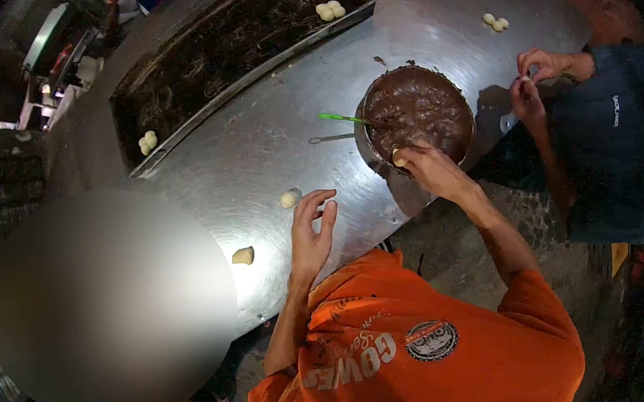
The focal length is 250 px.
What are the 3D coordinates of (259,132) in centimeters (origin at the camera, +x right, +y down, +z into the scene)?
(-14.6, -16.0, 55.0)

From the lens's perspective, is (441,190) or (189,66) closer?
(441,190)

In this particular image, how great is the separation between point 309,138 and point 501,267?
465 millimetres

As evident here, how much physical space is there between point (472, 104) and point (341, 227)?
1.438ft

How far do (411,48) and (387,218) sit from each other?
17.30 inches

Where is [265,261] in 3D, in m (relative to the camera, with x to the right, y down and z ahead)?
(-0.132, 0.139, 0.554)

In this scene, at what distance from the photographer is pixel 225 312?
0.587 m

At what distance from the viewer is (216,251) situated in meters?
0.576

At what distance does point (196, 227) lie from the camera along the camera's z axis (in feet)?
1.906

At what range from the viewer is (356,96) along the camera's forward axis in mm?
527

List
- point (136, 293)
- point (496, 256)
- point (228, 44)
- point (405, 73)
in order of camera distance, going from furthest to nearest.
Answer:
point (136, 293)
point (228, 44)
point (405, 73)
point (496, 256)

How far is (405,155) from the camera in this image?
1.397 ft

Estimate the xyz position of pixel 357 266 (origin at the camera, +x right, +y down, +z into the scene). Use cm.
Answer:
(7.1, 13.0, 47.9)

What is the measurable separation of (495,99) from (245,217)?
0.705 m

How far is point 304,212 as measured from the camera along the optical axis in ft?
1.274

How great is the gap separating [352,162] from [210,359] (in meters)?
0.729

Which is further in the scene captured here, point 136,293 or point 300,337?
point 136,293

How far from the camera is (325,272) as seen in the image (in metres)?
0.557

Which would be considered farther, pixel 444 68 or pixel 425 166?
pixel 444 68

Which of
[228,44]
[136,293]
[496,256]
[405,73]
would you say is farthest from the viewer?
[136,293]

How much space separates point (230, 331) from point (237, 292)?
0.142m

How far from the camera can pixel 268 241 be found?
0.553 metres

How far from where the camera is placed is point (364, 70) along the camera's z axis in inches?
20.53
